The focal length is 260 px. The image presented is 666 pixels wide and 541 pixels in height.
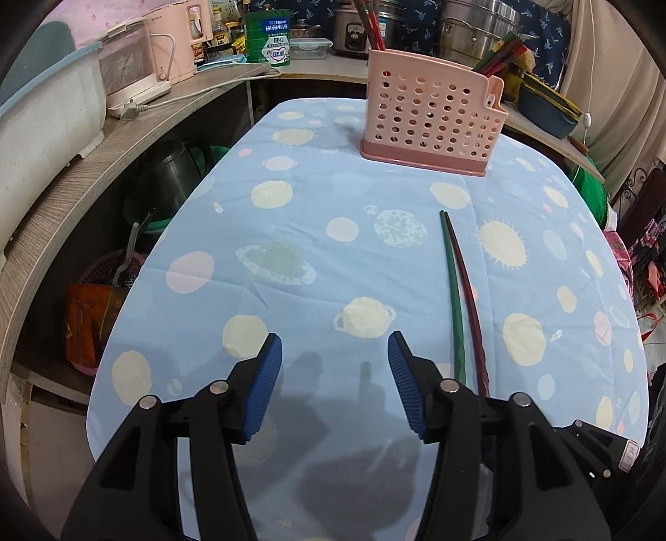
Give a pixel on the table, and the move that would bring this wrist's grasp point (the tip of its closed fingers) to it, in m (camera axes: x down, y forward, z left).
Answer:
(290, 233), offset (-0.068, 0.099, 0.039)

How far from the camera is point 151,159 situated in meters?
0.411

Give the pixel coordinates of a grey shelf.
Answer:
(67, 199)

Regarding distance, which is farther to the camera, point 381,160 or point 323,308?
point 381,160

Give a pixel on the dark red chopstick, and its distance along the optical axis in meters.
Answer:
(468, 292), 0.198 meters

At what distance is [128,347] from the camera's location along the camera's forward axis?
0.157 m

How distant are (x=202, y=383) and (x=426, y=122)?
0.343 m

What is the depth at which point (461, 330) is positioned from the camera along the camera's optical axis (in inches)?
7.03

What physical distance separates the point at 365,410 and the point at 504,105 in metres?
0.902

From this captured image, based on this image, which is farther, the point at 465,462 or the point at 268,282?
the point at 268,282

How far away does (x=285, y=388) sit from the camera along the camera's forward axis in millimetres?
154

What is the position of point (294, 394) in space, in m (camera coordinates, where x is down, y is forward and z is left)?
(0.081, 0.152, 0.026)

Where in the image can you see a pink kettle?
(180,46)

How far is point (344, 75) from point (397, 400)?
630 millimetres

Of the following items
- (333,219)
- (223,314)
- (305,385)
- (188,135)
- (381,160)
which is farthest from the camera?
(188,135)

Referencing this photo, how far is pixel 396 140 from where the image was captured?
0.284 m

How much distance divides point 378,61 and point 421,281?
0.234 m

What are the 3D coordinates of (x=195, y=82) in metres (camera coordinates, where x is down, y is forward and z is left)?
(-0.421, 0.395, 0.311)

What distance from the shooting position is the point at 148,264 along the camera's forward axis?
8.06 inches

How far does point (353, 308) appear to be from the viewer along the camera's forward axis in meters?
0.189

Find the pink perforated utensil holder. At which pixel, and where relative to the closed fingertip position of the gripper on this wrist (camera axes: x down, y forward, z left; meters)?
(433,112), offset (-0.218, 0.112, -0.117)

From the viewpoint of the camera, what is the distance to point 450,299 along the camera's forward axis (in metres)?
0.195
